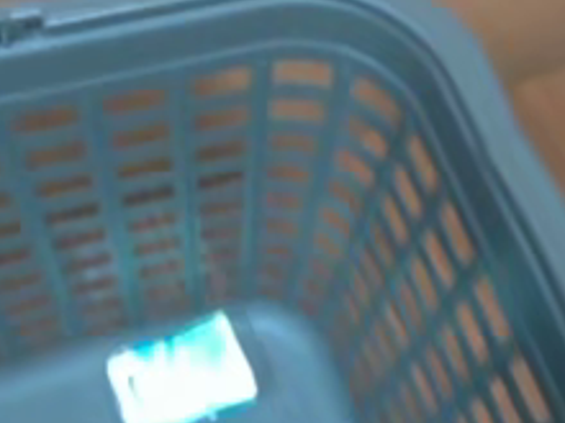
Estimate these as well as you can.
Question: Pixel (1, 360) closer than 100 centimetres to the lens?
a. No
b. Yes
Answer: b.

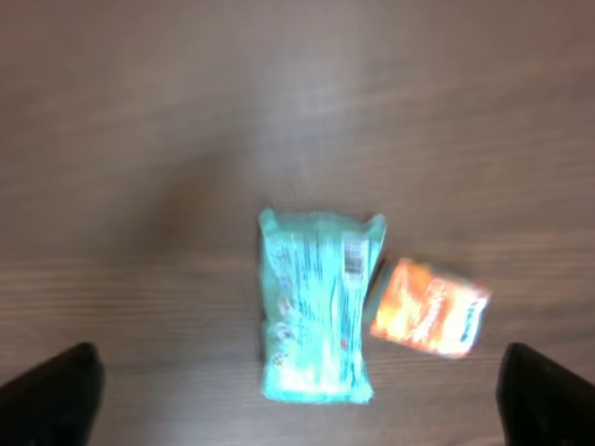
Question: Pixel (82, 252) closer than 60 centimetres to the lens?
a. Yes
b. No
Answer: a.

